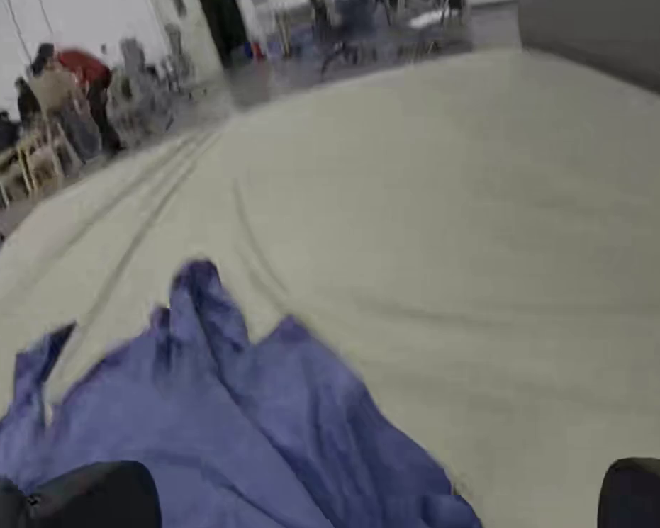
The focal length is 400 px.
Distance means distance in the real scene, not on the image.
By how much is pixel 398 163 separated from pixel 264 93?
3.810m

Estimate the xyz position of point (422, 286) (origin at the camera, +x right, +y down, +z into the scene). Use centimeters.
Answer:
(10.0, 2.5, 42.7)

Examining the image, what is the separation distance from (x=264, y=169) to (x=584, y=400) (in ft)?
2.332

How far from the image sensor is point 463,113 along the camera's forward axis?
0.783 metres

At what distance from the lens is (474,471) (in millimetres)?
263

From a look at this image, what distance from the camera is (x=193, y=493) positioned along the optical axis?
310 millimetres

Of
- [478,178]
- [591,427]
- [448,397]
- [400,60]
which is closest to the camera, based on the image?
[591,427]

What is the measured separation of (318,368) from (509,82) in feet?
2.911

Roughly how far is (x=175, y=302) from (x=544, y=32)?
1.275m

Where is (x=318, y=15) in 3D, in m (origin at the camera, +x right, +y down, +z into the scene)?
(-0.191, -2.674, 3.836)

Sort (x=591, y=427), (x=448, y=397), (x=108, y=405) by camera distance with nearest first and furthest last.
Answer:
(x=591, y=427)
(x=448, y=397)
(x=108, y=405)

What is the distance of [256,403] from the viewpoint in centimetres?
37.1

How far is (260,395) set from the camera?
14.83 inches

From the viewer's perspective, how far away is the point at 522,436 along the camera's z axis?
0.271m

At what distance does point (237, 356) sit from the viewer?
428 mm

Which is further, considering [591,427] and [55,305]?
[55,305]

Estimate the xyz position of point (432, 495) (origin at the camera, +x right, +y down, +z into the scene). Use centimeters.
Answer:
(7.2, 17.2, 25.9)

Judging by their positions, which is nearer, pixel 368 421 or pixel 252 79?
pixel 368 421

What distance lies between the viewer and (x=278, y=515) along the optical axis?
279 millimetres

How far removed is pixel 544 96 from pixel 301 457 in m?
0.859

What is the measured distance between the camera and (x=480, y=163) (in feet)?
1.953

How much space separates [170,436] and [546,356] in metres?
0.367

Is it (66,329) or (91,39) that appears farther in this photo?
(91,39)
